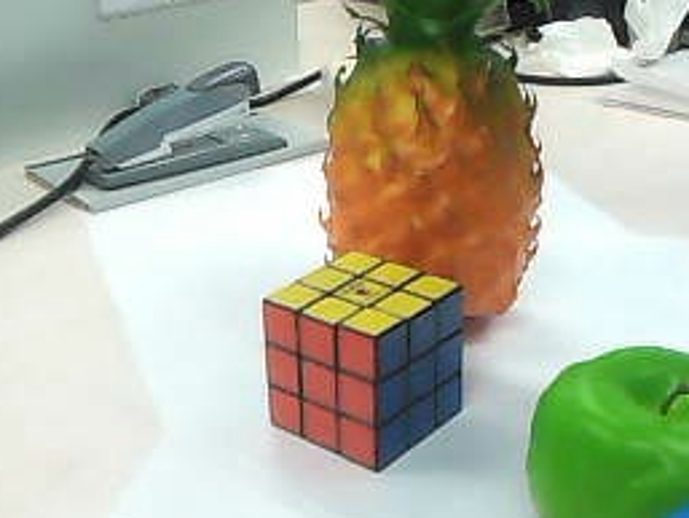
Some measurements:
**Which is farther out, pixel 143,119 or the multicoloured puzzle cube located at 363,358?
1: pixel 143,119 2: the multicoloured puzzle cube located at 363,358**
1

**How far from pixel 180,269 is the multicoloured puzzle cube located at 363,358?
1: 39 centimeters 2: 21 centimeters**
2

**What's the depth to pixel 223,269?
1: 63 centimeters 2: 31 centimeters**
1

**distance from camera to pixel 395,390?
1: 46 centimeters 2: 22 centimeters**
1

